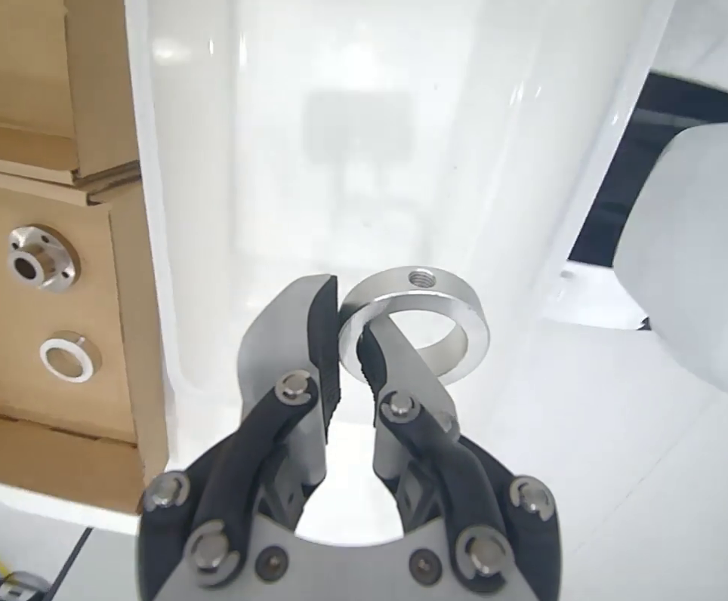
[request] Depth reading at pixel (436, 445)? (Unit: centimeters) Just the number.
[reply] 7.9
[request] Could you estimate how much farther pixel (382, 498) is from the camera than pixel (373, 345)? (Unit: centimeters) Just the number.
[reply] 29.7
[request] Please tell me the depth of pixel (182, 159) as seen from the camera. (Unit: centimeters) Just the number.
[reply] 23.9
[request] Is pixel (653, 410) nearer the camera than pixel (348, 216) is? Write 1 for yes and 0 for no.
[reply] 0
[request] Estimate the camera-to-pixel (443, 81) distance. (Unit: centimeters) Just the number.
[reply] 21.9
